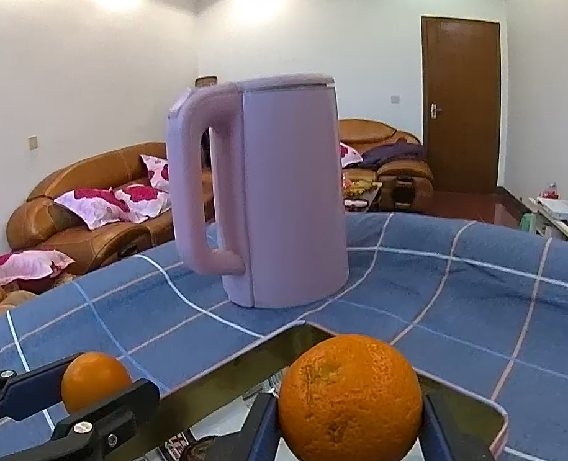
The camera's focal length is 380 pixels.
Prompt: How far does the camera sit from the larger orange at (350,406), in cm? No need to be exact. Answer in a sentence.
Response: Relative to the camera, the larger orange at (350,406) sits at a depth of 9 centimetres.

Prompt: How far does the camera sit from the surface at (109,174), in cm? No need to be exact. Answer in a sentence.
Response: The surface at (109,174) has a depth from the camera of 268 centimetres.

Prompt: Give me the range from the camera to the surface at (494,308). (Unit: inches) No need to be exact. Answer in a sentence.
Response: The camera is separated from the surface at (494,308) by 11 inches.

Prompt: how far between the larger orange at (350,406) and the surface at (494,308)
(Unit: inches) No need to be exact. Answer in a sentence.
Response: Between the larger orange at (350,406) and the surface at (494,308), the distance is 10 inches.

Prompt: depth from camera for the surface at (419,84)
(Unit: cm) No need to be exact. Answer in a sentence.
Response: Seen from the camera, the surface at (419,84) lies at a depth of 381 centimetres.

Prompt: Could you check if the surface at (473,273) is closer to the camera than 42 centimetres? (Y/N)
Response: Y

